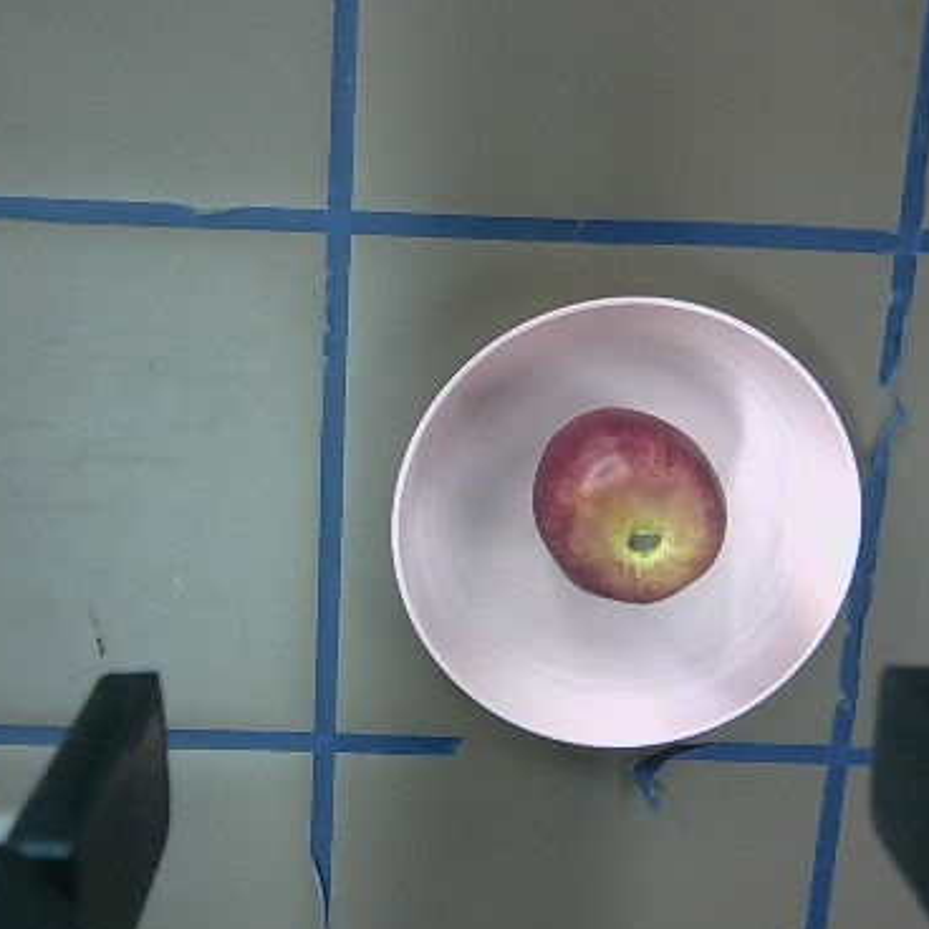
- the apple sideways distance from gripper: Right by 0.055 m.
- TCP approach offset of the apple: 0.274 m.
